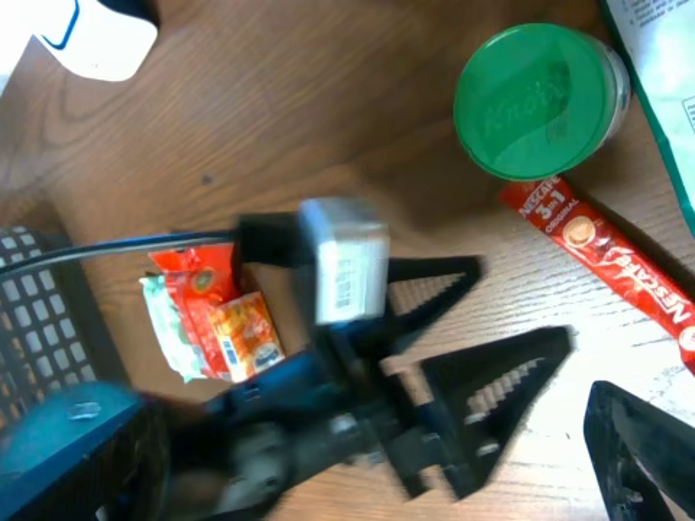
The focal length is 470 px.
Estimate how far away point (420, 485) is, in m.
0.207
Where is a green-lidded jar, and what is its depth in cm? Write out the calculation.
Position in the image: (543, 94)
Edges: (487, 43), (588, 155)
Span in the image = √((588 − 487)² + (155 − 43)²) = 151 px
Actual span ≈ 6.4 cm
Distance = focal length × actual span / span in the image = 470 × 6.4 / 151 = 19.9 cm
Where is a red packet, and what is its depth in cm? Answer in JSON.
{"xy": [562, 216], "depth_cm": 28.0}
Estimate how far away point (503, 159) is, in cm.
21.2
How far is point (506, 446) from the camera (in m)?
0.206
